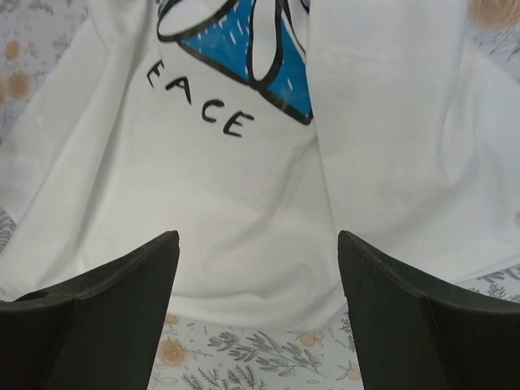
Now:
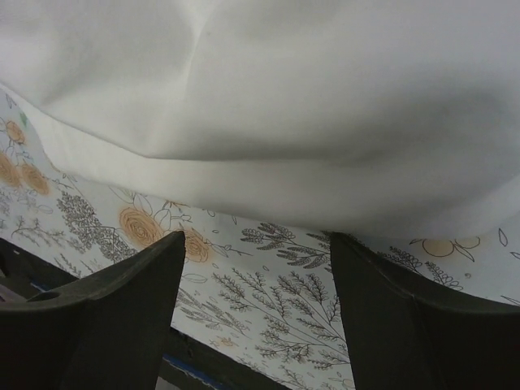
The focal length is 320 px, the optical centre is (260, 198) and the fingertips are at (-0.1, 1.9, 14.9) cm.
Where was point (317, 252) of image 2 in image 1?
[251, 349]
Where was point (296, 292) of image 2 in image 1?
[238, 381]
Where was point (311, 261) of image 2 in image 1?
[248, 356]
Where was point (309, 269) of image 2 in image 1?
[247, 362]
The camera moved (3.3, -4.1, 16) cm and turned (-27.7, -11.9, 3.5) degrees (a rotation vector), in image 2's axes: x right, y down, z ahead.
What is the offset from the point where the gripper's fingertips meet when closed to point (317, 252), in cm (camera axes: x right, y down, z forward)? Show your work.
In image 1: (251, 349)
Lens distortion: small
With the camera's turn undone = (251, 349) rotated by (27.7, 11.9, -3.5) degrees = (321, 183)
Shift in y = 183 - 252 = -69 px
Pixels from centre = 183 - 198 = -15 px
Depth = (focal length * move down - pixels from centre * move ahead) / shift = (320 * (-4.1) - (-15) * 16) / (-69) = (-1312 - (-240)) / (-69) = -1072 / (-69) = 15.5 cm
Right of the camera = (x - centre x) * depth / focal length = (317 - 260) * 15.5 / 320 = 2.8 cm
Down from the camera = (y - centre y) * depth / focal length = (252 - 198) * 15.5 / 320 = 2.6 cm
From the fingertips = (right, down, depth) - fingertips = (2.8, 2.6, 15.5) - (-0.1, 1.9, 14.9) = (2.9, 0.7, 0.6) cm
Is that point where the fingertips would close? maybe
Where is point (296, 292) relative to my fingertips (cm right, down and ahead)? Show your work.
In image 1: (238, 381)
Lens distortion: small
With the camera's turn undone = (238, 381) rotated by (27.7, 11.9, -3.5) degrees = (310, 209)
Shift in y = 209 - 292 = -83 px
Pixels from centre = 209 - 198 = 11 px
Depth = (focal length * move down - pixels from centre * move ahead) / shift = (320 * (-4.1) - 11 * 16) / (-83) = (-1312 - 176) / (-83) = -1488 / (-83) = 17.9 cm
Right of the camera = (x - centre x) * depth / focal length = (296 - 260) * 17.9 / 320 = 2.0 cm
Down from the camera = (y - centre y) * depth / focal length = (292 - 198) * 17.9 / 320 = 5.3 cm
From the fingertips = (right, down, depth) - fingertips = (2.0, 5.3, 17.9) - (-0.1, 1.9, 14.9) = (2.1, 3.4, 3.0) cm
Is that point where the fingertips would close? no
